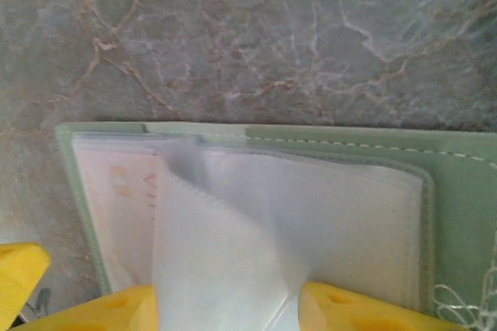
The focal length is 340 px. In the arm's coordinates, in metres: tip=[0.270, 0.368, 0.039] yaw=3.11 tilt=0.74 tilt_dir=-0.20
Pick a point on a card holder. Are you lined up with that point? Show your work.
Card holder: at (464, 199)
Spot straight below the gripper: (251, 278)
Gap right in the picture ≈ 0.046 m
Gap up in the picture ≈ 0.037 m
Picture right, in the arm's axes = (cos(yaw), sin(yaw)) = (cos(3.11), sin(3.11)) = (-1.000, 0.032)
Picture up, in the arm's axes = (-sin(yaw), cos(yaw)) = (-0.032, -1.000)
Move = gap right × picture right + gap up × picture up = 0.046 × (-1.000, 0.032) + 0.037 × (-0.032, -1.000) = (-0.047, -0.036) m
New position = tip + move = (0.270, 0.368) + (-0.047, -0.036) = (0.223, 0.332) m
Length of the move = √((-0.047)² + (-0.036)²) = 0.059 m
Lined up (within 0.02 m)? 0.059 ≥ 0.02, so no
